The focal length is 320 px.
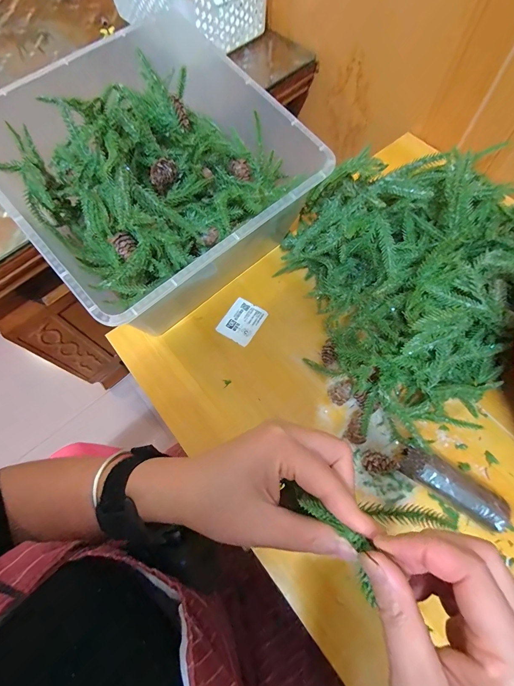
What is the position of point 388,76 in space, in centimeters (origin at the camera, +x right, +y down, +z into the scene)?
(22.0, -44.4, 54.2)

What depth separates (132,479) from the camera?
0.21 m

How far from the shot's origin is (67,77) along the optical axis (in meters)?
0.38

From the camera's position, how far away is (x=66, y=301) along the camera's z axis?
23.83 inches

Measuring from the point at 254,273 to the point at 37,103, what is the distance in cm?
31.2

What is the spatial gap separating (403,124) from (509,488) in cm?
58.2

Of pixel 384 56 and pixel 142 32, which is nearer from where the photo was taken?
pixel 142 32

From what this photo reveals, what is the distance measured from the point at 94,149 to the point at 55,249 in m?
0.14

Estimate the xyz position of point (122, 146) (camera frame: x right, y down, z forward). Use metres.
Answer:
(-0.130, -0.188, 0.308)

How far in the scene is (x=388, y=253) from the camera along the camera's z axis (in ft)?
1.15

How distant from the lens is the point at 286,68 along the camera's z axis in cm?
59.1

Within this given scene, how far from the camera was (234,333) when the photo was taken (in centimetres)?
42.3

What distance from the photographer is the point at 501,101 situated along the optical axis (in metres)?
0.44

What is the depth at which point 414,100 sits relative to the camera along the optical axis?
21.03 inches

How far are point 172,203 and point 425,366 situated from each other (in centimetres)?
31.2

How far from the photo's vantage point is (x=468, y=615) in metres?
0.14

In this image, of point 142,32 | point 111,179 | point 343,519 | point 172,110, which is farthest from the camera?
point 142,32

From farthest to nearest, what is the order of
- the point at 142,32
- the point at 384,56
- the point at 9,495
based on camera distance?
the point at 384,56 > the point at 142,32 > the point at 9,495

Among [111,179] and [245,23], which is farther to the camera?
[245,23]

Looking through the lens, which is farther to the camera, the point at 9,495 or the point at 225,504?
the point at 9,495

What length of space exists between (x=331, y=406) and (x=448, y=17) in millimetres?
537

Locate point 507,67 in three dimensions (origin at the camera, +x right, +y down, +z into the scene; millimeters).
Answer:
(319, -349, 414)

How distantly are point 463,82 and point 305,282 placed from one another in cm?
38.1
